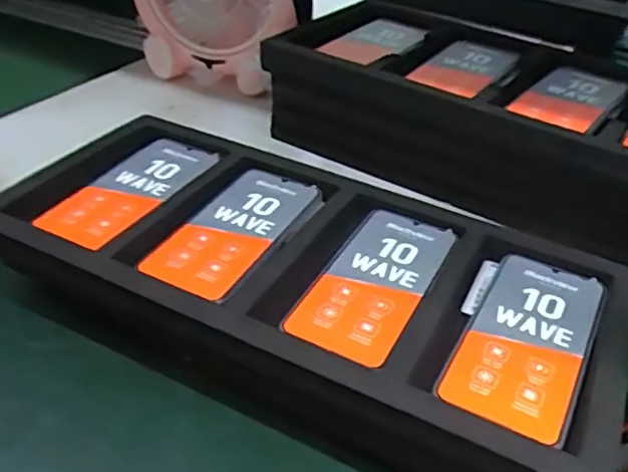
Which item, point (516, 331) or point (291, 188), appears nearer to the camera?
point (516, 331)

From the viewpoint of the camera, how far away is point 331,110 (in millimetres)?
684

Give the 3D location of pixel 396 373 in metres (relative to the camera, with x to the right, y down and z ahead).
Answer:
(0.053, 0.087, 0.401)

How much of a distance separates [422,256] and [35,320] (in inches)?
12.75

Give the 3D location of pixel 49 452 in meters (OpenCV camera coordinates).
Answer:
(-0.179, 0.146, 0.427)

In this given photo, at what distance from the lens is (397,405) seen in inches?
14.72

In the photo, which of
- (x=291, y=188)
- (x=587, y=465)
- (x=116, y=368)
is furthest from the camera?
(x=291, y=188)

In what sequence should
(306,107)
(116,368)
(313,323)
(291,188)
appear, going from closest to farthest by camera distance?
1. (313,323)
2. (116,368)
3. (291,188)
4. (306,107)

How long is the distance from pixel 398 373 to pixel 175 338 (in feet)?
0.54

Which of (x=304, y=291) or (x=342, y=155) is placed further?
(x=342, y=155)

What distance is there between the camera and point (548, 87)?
639 mm

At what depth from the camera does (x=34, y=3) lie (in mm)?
1093

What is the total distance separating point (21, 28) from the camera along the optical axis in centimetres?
108.9

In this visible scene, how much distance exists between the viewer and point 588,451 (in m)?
0.35

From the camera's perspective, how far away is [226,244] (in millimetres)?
498

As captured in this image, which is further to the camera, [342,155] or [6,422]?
[342,155]

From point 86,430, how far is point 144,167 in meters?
0.24

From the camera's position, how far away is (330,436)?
0.44 metres

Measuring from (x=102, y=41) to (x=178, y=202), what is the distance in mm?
622

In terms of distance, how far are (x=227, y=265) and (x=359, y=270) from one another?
101 mm

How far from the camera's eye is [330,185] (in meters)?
0.57

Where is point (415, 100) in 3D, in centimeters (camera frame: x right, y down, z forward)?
(9.6, -12.7, 59.6)

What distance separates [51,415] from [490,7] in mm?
1018
